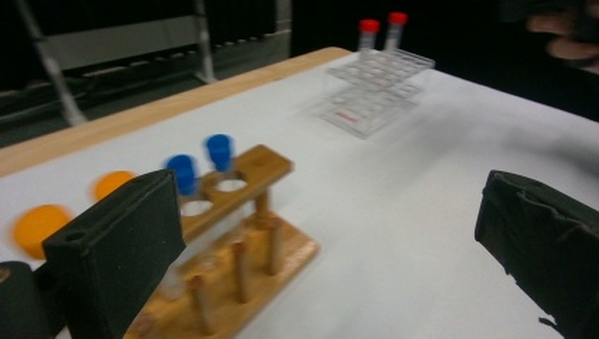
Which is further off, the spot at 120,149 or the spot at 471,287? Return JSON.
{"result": "spot at 120,149"}
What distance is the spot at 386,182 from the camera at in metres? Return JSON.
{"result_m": 0.348}
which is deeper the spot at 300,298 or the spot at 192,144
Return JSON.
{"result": "spot at 192,144"}
